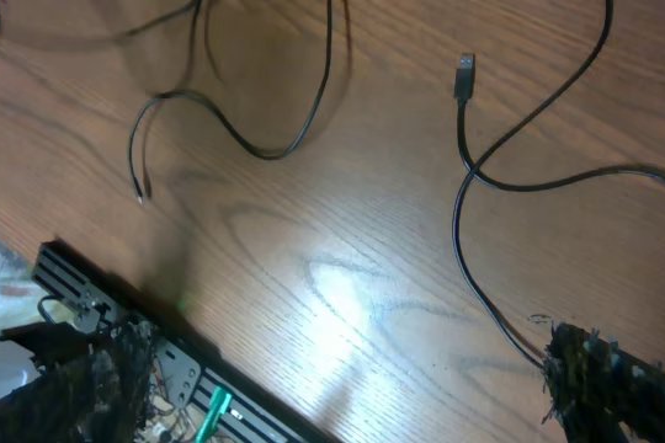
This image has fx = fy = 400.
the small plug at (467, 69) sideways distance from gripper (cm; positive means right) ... 11.6
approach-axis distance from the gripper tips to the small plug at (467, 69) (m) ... 0.321
